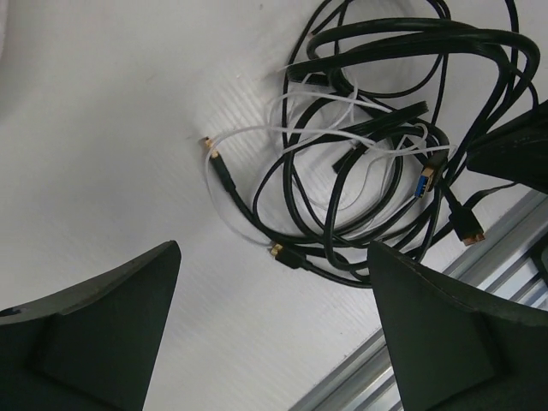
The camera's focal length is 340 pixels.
1. In terms of distance to the camera, which is greater: the spot at pixel (455, 219) or the spot at pixel (363, 396)?
The spot at pixel (363, 396) sits farther back.
2. The spot at pixel (244, 194): less than 100 millimetres from camera?
no
3. Of the two, the spot at pixel (289, 193) and the spot at pixel (165, 298), which one is farther back?
Looks like the spot at pixel (289, 193).
